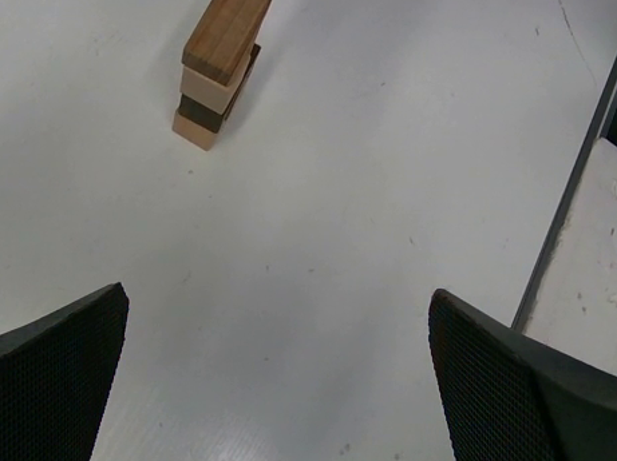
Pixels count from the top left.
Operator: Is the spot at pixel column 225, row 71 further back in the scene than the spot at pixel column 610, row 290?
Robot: No.
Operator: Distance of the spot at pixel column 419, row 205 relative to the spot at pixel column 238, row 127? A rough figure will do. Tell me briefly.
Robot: My estimate is 16 cm.
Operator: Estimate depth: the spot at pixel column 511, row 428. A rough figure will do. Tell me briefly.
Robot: Around 9 cm.
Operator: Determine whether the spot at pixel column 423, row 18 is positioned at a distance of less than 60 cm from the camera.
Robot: Yes.
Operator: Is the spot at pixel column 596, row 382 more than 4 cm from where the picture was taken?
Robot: Yes.
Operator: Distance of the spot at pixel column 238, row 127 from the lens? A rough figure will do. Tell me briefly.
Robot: It's about 39 cm away.
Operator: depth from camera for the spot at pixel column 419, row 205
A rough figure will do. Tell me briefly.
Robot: The spot at pixel column 419, row 205 sits about 43 cm away.
